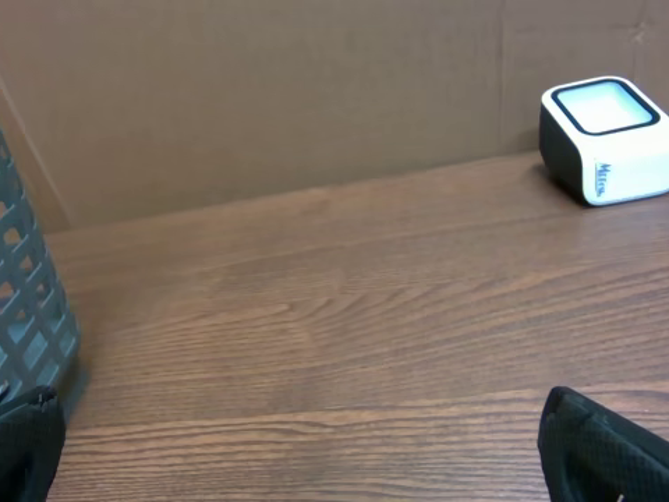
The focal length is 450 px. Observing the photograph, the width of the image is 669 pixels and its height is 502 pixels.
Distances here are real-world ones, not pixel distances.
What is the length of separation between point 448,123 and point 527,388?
39.1cm

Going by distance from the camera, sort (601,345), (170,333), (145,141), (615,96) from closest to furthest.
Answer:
(601,345) → (170,333) → (615,96) → (145,141)

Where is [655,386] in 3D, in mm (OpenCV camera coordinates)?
(188, 80, 281)

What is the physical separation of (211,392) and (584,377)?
0.252 metres

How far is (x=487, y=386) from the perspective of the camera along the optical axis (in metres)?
0.300

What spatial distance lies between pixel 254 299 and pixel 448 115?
0.350 metres

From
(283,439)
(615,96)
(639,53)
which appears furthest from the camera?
(639,53)

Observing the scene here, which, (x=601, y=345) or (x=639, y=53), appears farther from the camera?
(x=639, y=53)

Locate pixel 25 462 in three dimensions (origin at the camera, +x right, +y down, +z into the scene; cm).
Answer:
(-5.5, 3.8, 7.5)

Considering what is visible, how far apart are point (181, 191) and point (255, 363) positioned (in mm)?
404

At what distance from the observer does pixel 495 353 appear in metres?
0.323

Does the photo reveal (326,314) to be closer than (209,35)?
Yes

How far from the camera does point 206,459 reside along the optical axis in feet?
0.928

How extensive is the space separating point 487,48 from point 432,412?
0.443 metres

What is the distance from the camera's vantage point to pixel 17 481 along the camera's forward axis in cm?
7.5

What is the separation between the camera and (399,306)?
1.255 ft

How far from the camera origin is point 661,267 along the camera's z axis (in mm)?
372

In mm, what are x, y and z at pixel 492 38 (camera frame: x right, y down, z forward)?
(183, -248, 543)

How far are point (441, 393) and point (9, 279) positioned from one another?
0.289m

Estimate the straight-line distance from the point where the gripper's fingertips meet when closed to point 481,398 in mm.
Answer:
230

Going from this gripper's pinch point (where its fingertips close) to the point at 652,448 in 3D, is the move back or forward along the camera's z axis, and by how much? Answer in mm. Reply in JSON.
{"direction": "back", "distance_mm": 22}

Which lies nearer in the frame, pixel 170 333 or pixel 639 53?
pixel 170 333

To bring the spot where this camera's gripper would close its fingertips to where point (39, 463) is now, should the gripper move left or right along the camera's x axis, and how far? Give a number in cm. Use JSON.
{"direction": "left", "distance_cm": 4.6}

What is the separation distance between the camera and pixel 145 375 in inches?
14.13

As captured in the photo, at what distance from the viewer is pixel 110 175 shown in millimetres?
667

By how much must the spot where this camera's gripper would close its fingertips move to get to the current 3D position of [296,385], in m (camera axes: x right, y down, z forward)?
(-0.019, 0.063, 0.230)

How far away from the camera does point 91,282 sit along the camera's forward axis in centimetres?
51.4
